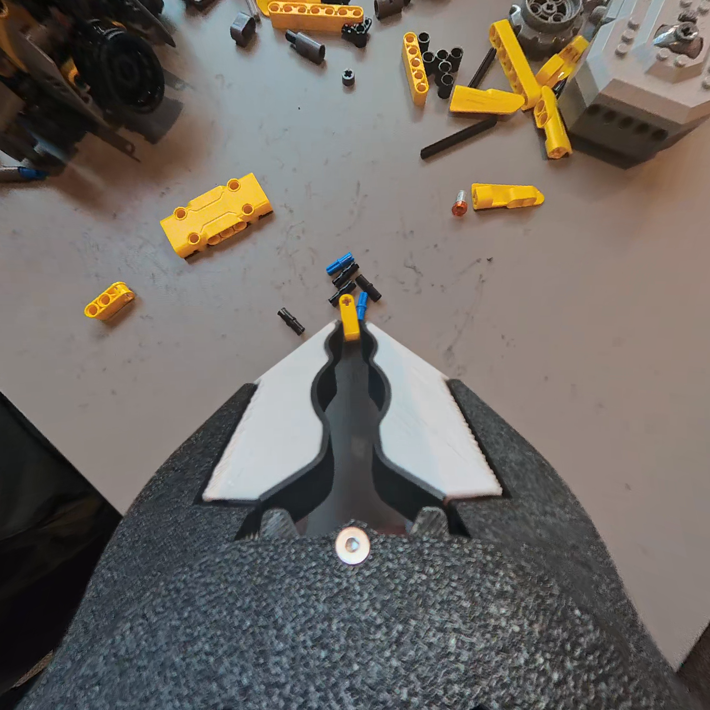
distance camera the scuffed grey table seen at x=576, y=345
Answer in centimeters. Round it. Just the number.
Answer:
15
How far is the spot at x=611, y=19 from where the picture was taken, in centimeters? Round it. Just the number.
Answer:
15
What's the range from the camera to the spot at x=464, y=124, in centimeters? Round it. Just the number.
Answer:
17
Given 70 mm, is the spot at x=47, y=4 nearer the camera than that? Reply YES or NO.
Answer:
NO
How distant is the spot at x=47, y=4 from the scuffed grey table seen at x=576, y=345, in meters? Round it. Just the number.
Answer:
0.28
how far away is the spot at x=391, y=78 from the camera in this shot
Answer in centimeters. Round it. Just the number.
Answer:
18
